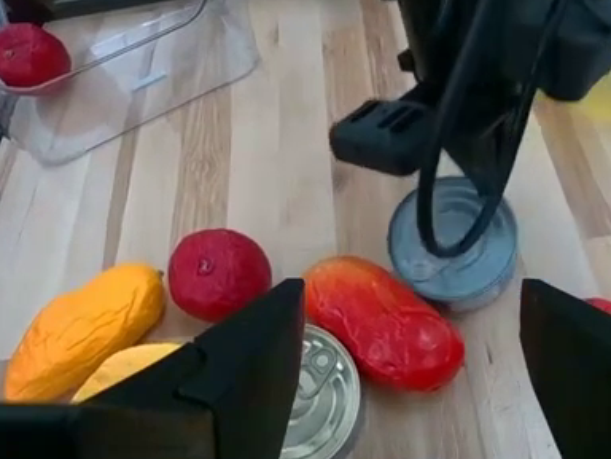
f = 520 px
Suppose a straight sweep across the picture passes the red fruit located at (220, 266) and then the red pepper located at (403, 343). Does it end on the left or right side? Answer in JSON.
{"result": "right"}
If the mango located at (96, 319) were pulled directly toward the red fruit located at (220, 266), would it move to the right or left in the image? Answer in JSON.
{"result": "right"}
Someone behind the camera is looking at the red pepper located at (403, 343). Which way should they turn their head to see the mango, left or right? Answer in JSON.
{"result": "left"}
